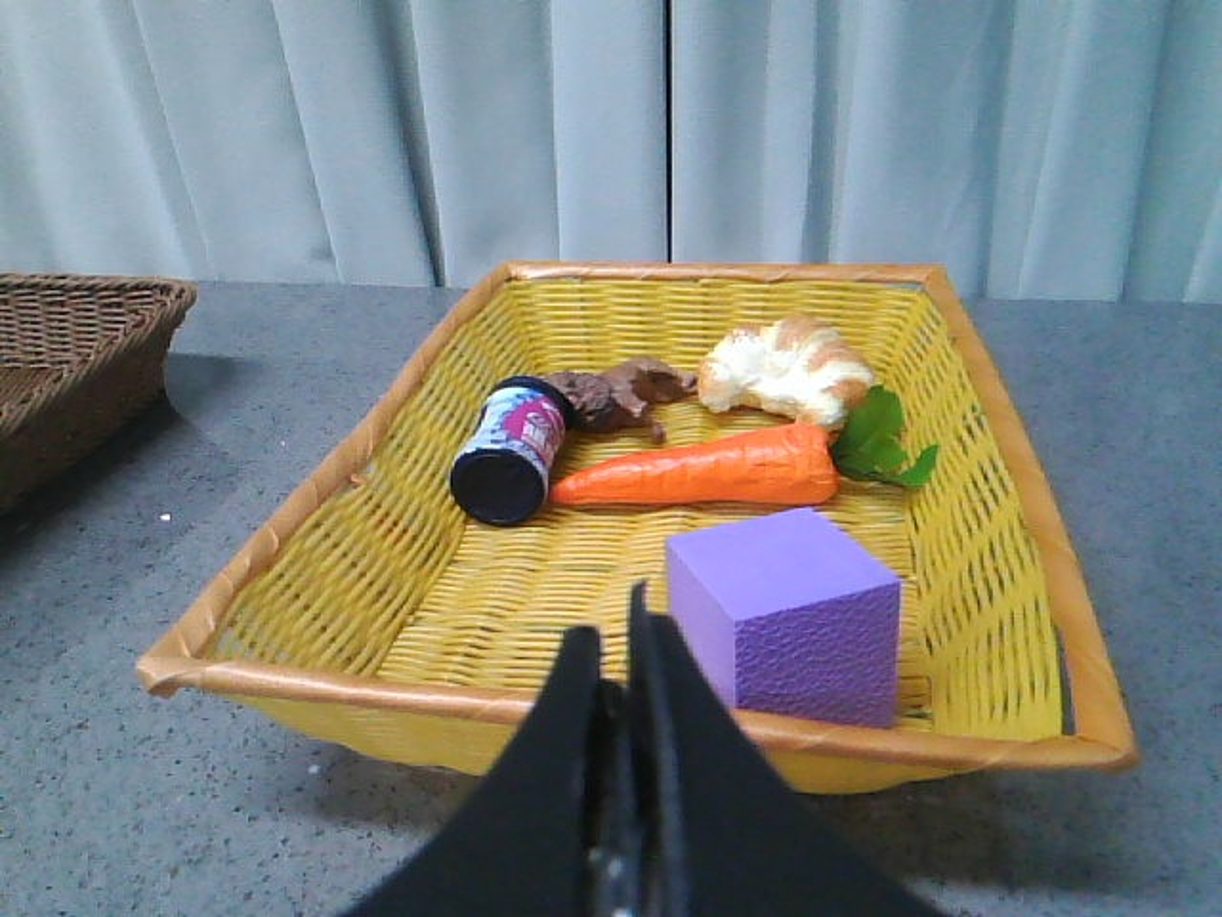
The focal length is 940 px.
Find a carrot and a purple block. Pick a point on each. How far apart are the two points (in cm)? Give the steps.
Carrot: at (695, 469), depth ≈ 45.8 cm
Purple block: at (785, 623), depth ≈ 29.2 cm
Gap in the image plane ≈ 4.4 cm
Depth gap = 45.8 - 29.2 = 16.6 cm
Total distance = √(gap in the image plane² + depth gap²) = √(4.4² + 16.6²) = 17.2 cm
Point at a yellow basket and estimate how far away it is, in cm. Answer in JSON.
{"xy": [482, 705], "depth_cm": 26.9}
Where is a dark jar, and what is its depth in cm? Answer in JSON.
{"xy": [510, 451], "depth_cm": 43.9}
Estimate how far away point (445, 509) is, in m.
0.459
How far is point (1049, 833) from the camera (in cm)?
31.3
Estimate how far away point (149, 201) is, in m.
0.796
